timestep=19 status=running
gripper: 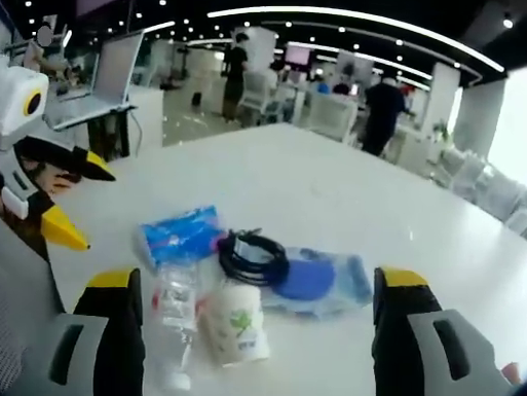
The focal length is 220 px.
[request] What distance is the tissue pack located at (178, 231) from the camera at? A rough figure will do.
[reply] The depth is 0.3 metres.
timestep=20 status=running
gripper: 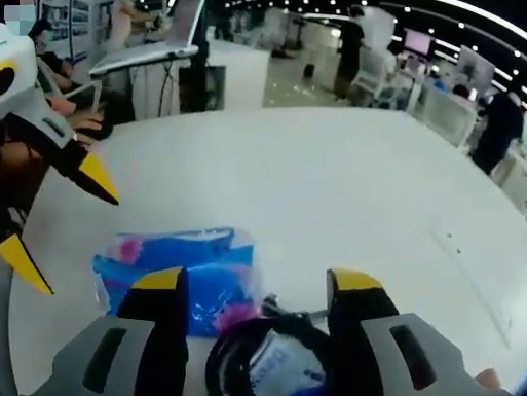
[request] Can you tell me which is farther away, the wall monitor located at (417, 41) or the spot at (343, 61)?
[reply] The spot at (343, 61) is further.
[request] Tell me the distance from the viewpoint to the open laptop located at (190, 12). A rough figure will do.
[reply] 0.4 metres from the camera.
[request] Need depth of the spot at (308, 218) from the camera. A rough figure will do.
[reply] Somewhere near 0.3 metres.
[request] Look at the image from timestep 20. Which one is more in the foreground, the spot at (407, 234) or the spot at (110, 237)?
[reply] Closer: the spot at (110, 237)
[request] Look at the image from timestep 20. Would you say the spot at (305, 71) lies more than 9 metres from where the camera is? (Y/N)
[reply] N
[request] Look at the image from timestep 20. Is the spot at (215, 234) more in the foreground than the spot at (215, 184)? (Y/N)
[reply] Y
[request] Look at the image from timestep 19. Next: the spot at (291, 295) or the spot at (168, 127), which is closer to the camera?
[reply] The closer one is the spot at (291, 295).
